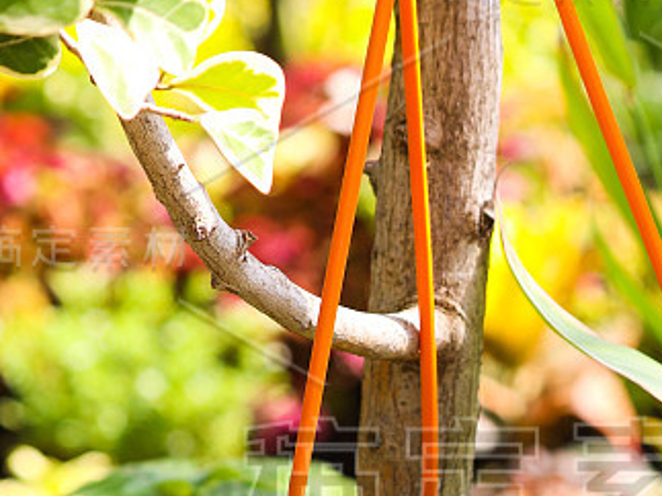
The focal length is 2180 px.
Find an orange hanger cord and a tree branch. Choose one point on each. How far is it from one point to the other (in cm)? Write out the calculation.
Orange hanger cord: at (341, 253), depth ≈ 84.0 cm
Tree branch: at (257, 273), depth ≈ 86.9 cm
Gap in the image plane ≈ 3.6 cm
Depth gap = 86.9 - 84.0 = 2.9 cm
Straight-line distance = √(gap in the image plane² + depth gap²) = √(3.6² + 2.9²) = 4.6 cm
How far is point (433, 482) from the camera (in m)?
1.02
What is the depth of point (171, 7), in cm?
78.0
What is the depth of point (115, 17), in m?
0.78
